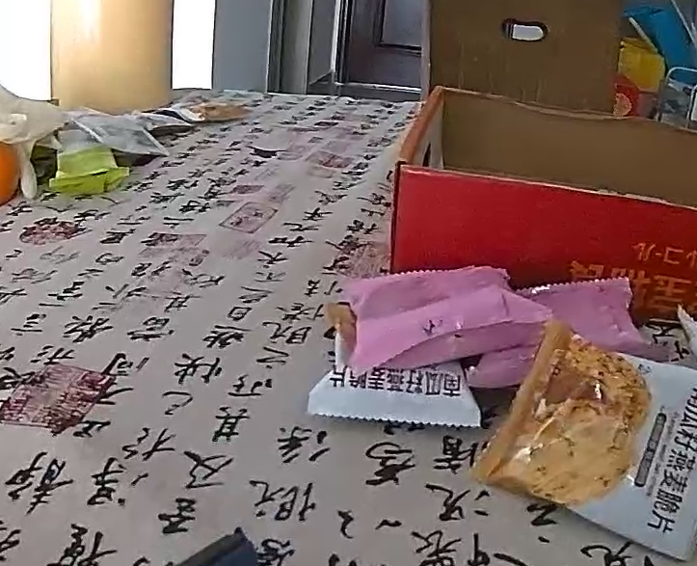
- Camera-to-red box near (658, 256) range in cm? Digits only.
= 32.3
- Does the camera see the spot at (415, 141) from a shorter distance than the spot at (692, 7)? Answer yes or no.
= Yes.
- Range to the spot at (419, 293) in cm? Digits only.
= 29.1
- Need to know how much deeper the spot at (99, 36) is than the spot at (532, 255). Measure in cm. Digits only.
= 34.3
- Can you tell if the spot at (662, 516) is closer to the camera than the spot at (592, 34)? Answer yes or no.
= Yes.
